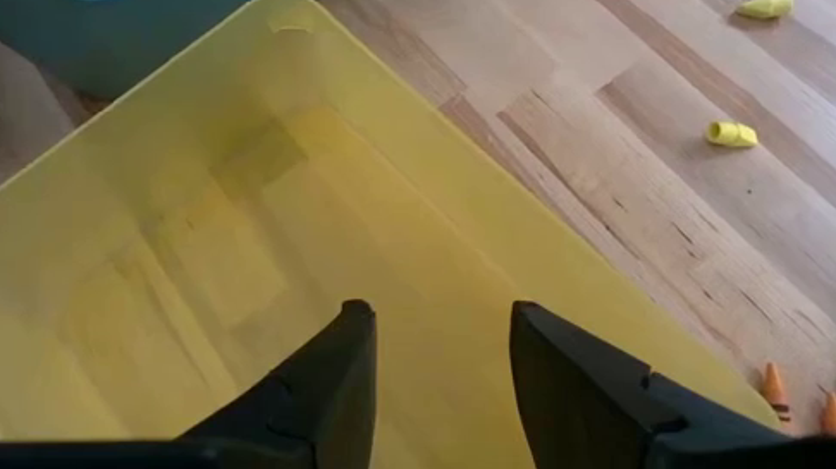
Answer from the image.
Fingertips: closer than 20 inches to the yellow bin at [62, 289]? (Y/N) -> Y
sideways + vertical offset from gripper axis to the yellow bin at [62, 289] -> left 6.7 inches, then down 2.5 inches
